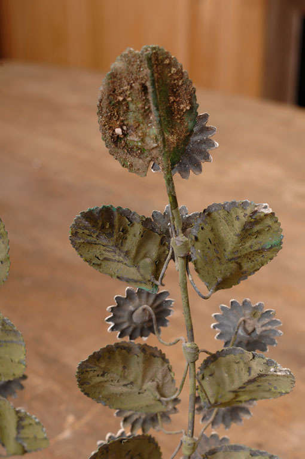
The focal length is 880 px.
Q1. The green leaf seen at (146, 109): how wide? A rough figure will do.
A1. 5cm

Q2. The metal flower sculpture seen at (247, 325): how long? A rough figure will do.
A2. 5cm

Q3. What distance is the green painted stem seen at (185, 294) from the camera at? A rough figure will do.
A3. 47cm

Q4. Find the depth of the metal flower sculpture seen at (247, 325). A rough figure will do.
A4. 56cm

